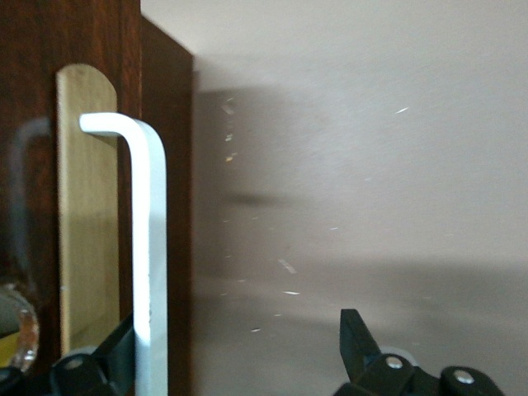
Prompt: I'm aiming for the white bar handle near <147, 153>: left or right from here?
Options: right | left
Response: left

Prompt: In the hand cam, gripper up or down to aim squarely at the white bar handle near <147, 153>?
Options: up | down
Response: up

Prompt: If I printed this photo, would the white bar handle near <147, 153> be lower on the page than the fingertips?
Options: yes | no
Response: no

